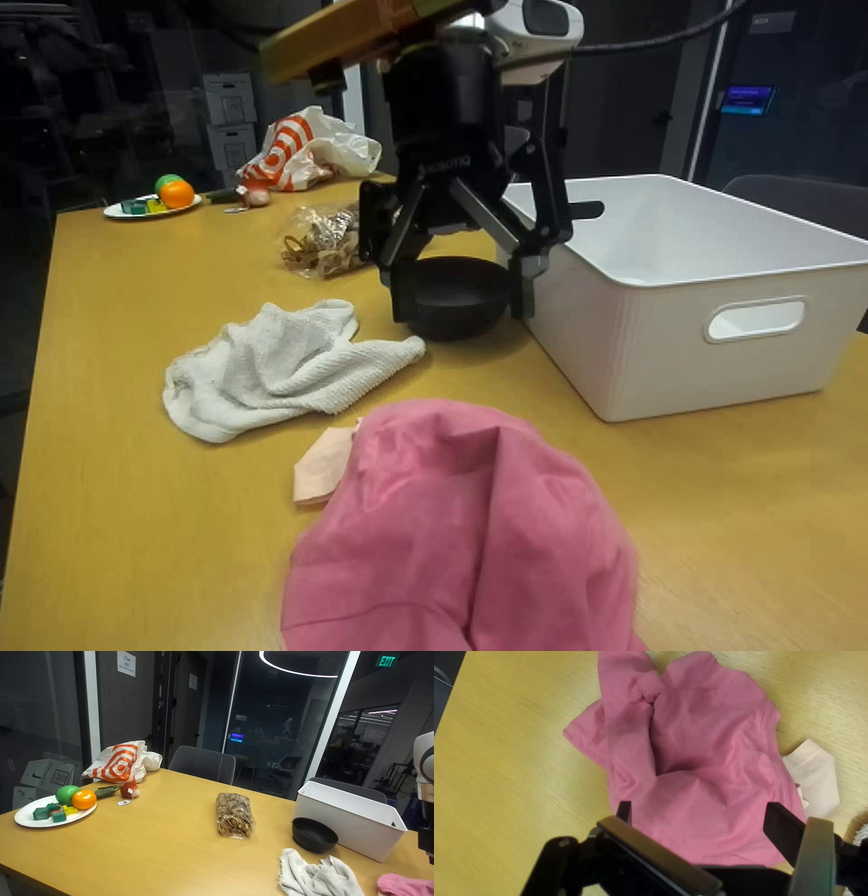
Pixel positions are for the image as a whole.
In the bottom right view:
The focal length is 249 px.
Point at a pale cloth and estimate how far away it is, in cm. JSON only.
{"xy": [817, 777], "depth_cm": 27.5}
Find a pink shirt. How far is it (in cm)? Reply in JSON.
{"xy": [694, 794], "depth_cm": 25.9}
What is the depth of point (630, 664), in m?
0.311
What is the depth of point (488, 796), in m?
0.428
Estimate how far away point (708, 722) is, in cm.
28.0
